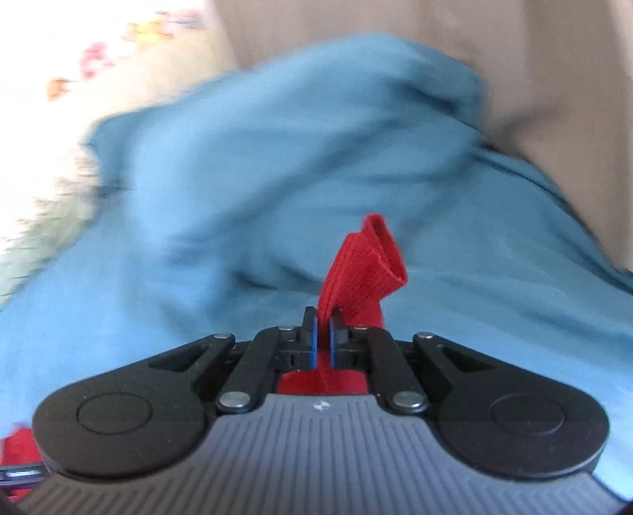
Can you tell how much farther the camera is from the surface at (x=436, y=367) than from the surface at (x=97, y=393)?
About 2.1 cm further away.
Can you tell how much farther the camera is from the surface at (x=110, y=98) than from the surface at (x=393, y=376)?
About 86.7 cm further away.
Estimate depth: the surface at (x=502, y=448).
About 3.9 cm from the camera.
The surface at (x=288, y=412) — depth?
The surface at (x=288, y=412) sits about 5.5 cm away.
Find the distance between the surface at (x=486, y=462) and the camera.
It's about 3.7 cm away.
